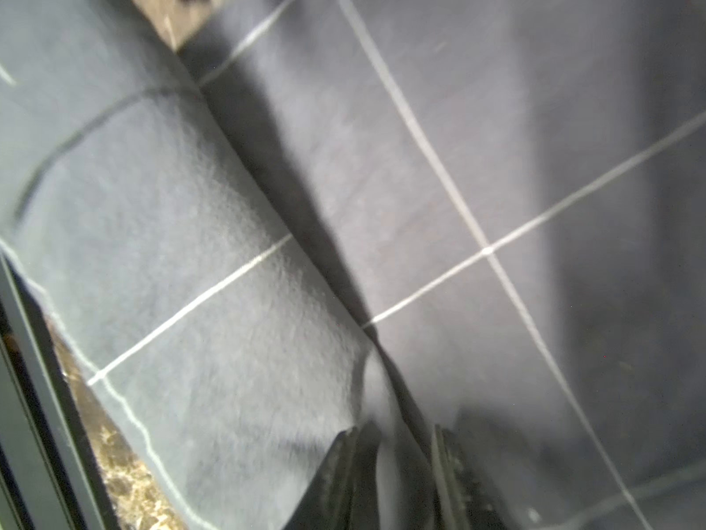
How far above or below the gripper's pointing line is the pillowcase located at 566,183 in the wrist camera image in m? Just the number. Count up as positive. 0.069
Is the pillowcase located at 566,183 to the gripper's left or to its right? right
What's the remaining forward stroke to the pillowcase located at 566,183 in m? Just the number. 0.031
